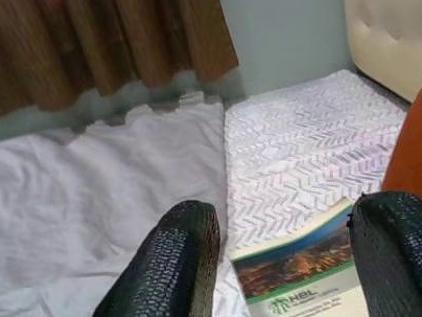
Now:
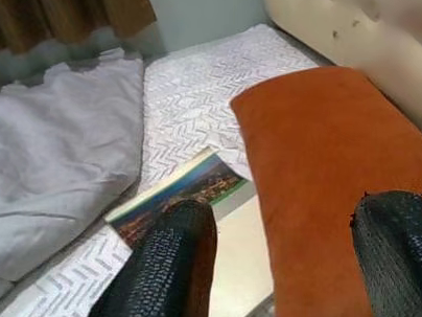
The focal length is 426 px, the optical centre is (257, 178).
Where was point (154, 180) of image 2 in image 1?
[241, 241]
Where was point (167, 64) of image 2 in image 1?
[247, 109]
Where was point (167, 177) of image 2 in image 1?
[257, 239]
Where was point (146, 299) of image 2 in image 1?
on the gripper
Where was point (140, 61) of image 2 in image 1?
[220, 105]
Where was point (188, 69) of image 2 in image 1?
[270, 116]
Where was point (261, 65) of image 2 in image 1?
[348, 115]
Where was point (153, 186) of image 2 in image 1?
[241, 248]
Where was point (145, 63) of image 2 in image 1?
[225, 107]
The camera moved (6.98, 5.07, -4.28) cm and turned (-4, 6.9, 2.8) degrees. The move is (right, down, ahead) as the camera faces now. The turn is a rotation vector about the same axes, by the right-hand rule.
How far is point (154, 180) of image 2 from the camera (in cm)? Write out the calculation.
Match in image 1: (241, 241)
Lens distortion: small
Without the rotation = (241, 241) rotated by (4, -6.9, -2.8) degrees = (192, 213)
Shift in x = 192 − 154 = 38 px
Pixels from centre = 192 − 257 = -65 px
Depth = (focal length × move right − pixels from centre × move ahead) ÷ shift = (426 × 6.98 − (-65) × (-4.28)) ÷ 38 = (2973.48 − 278.2) ÷ 38 = 2695.28 ÷ 38 = 70.9 cm
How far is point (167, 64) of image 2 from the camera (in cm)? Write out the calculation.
Match in image 1: (247, 109)
Lens distortion: small
Without the rotation = (247, 109) rotated by (4, -6.9, -2.8) degrees = (191, 79)
Shift in x = 191 − 167 = 24 px
Pixels from centre = 191 − 257 = -66 px
Depth = (focal length × move right − pixels from centre × move ahead) ÷ shift = (426 × 6.98 − (-66) × (-4.28)) ÷ 24 = (2973.48 − 282.48) ÷ 24 = 2691 ÷ 24 = 112.1 cm
